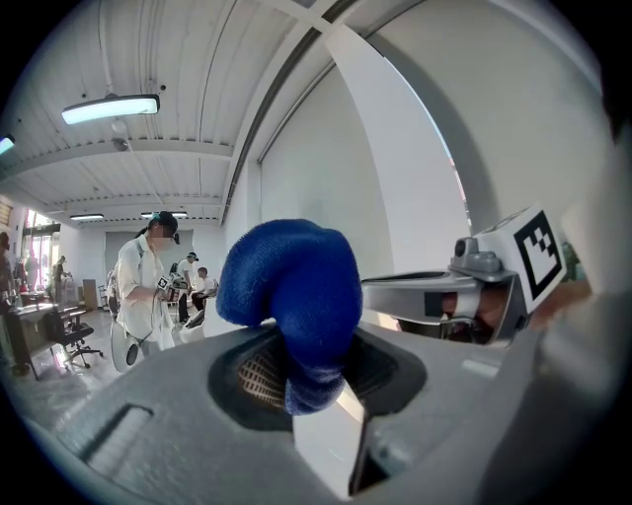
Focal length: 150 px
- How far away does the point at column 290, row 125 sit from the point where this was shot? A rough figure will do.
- 116 cm, roughly.
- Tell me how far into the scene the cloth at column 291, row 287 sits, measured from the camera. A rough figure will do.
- Maybe 8 cm.
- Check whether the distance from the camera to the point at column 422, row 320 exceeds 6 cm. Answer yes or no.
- yes
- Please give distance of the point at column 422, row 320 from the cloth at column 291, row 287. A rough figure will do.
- approx 10 cm
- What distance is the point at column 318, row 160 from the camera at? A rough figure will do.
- I'd say 88 cm.
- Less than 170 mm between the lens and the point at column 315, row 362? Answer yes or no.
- yes
